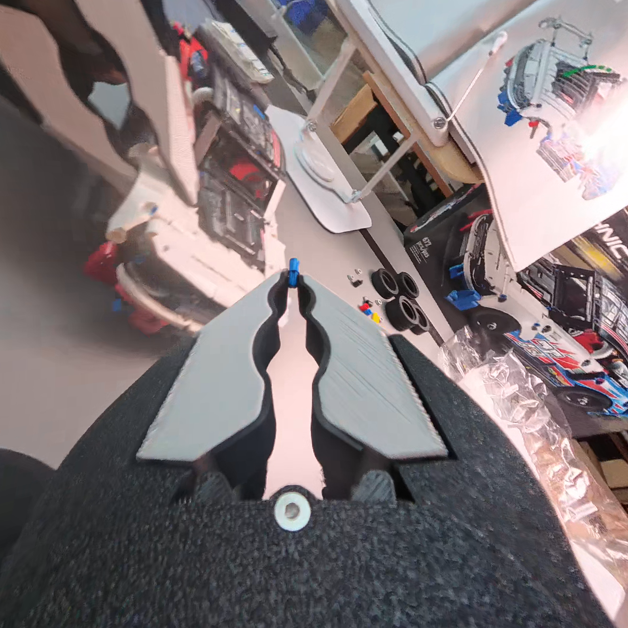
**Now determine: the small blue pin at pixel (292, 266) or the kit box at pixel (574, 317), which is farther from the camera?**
kit box

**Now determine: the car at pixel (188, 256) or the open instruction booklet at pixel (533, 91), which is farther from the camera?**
open instruction booklet

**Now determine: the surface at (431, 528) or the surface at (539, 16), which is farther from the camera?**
surface at (539, 16)

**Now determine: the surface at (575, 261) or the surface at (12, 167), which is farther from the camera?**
surface at (575, 261)

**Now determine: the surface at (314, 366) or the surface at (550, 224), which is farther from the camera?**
surface at (550, 224)

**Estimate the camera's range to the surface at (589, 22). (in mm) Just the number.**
298

